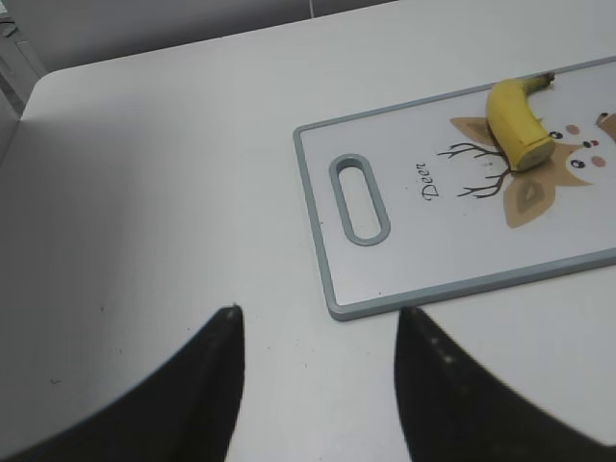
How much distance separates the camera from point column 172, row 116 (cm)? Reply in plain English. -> 53.5 centimetres, roughly.
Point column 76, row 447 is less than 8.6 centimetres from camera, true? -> Yes
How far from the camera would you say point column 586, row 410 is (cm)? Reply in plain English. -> Its depth is about 30.3 centimetres.
